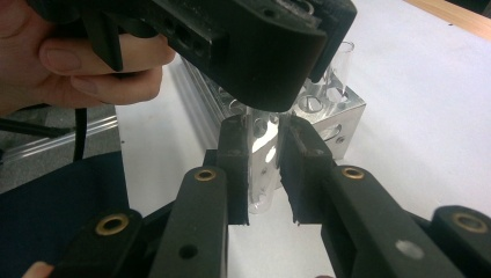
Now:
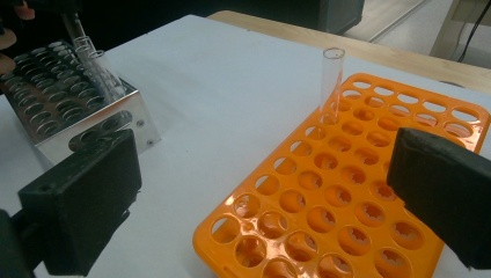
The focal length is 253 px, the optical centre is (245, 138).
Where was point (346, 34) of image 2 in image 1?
out of view
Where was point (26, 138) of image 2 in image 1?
[183, 99]
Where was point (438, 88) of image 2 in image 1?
out of view
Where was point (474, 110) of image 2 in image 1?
out of view
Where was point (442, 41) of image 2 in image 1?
out of view
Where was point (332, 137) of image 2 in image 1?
out of view
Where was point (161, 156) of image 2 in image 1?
hidden
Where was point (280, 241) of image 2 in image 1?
out of view
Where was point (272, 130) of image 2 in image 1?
out of view
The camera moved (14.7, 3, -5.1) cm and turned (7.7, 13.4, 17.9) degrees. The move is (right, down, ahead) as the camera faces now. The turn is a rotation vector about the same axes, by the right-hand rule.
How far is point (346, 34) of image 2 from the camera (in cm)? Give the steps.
Same point in image 1: out of view, so can't triangulate
Estimated depth ≈ 191.4 cm
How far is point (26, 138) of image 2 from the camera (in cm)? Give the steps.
Same point in image 1: (183, 99)
Lens distortion: small
Corrected for the turn = (183, 99) rotated by (-7.7, -13.4, -17.9) degrees = (112, 163)
Shift in x = 112 - 26 = 86 px
Pixels from centre = 112 - 245 = -133 px
Depth = (focal length · move right - pixels from centre · move ahead) / shift = (253 · 14.7 - (-133) · (-5.1)) / 86 = (3719.1 - 678.3) / 86 = 3040.8 / 86 = 35.4 cm
